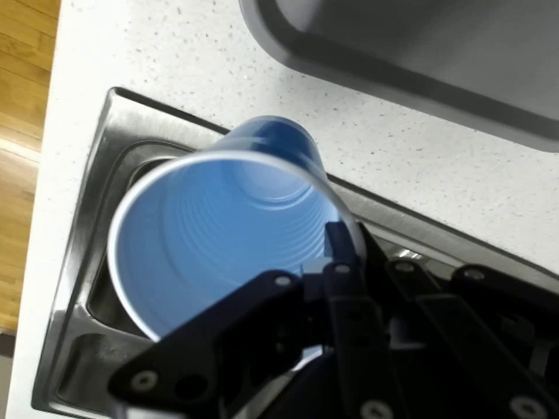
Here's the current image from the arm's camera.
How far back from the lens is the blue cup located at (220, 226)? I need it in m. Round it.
0.22 metres

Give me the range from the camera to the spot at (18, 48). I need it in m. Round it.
1.25 metres

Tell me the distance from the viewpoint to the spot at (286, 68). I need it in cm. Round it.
29 centimetres

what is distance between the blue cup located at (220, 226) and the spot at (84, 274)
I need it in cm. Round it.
31 centimetres

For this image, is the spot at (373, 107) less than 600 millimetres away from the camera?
yes

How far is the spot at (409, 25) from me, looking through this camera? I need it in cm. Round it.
27 centimetres

